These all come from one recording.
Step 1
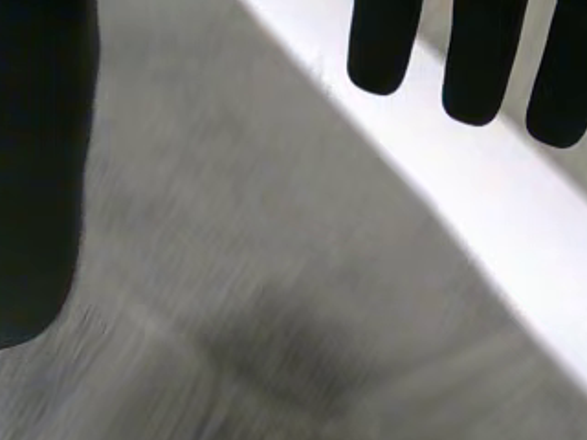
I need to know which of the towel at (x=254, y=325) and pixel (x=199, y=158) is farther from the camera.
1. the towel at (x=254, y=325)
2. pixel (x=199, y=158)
2
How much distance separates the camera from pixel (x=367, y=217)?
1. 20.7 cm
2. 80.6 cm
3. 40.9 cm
3
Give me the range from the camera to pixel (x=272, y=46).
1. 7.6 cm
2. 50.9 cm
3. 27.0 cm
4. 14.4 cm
2
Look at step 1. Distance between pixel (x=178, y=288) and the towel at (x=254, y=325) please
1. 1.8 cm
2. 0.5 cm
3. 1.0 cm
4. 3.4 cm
4
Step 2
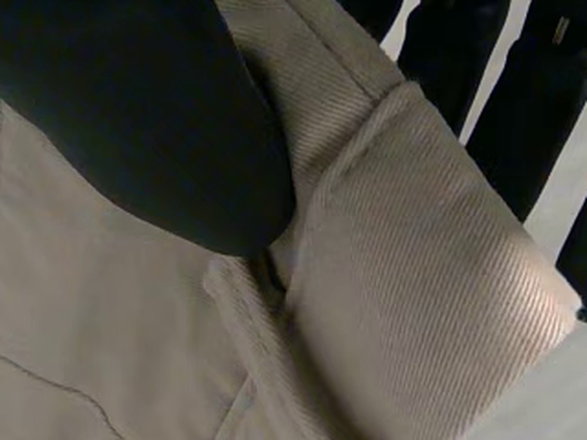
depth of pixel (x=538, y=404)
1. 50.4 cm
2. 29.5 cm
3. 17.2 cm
1
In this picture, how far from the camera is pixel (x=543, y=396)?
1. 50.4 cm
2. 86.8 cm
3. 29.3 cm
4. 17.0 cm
1
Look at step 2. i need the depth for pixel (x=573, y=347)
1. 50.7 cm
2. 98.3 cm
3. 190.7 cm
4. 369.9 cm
1
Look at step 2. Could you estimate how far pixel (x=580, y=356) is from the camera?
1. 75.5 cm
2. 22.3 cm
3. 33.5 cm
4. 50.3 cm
4
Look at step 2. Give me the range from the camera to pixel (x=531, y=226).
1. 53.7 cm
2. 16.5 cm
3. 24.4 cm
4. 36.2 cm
1
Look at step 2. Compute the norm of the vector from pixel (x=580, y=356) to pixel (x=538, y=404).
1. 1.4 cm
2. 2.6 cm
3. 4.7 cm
3
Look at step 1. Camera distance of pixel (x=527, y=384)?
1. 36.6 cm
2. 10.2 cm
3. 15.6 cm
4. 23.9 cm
1
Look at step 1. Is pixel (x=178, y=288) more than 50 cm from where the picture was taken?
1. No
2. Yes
1
